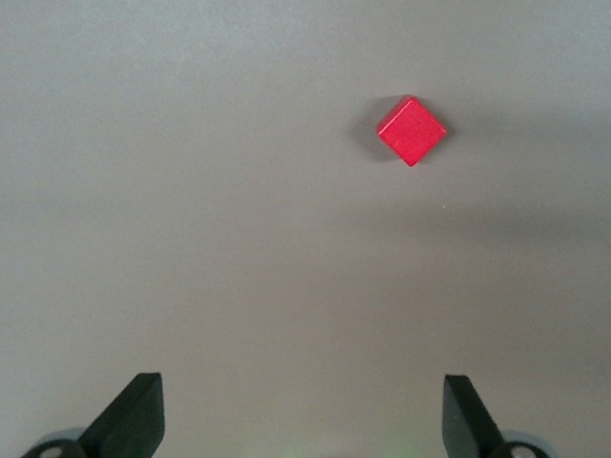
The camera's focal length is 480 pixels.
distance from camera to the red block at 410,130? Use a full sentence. The camera depth at the red block at 410,130 is 18.2 inches.
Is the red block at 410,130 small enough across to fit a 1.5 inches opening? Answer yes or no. no
